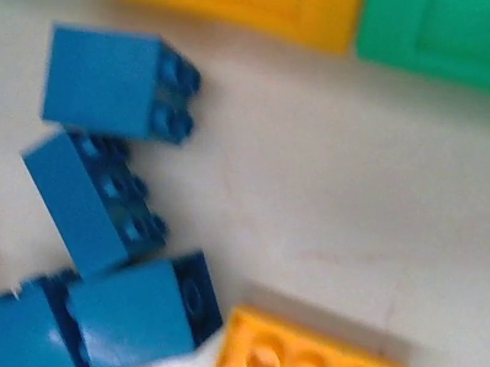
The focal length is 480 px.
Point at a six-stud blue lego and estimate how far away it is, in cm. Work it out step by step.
Location: (117, 84)
Edges: (48, 75), (193, 94)
Apparent span = √((193 - 48)² + (94 - 75)²) = 146 px
Physical span ≈ 4.8 cm
Distance = focal length × physical span / apparent span = 480 × 4.8 / 146 = 15.8 cm
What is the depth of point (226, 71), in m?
0.176
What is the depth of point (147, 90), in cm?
14.9
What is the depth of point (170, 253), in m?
0.184
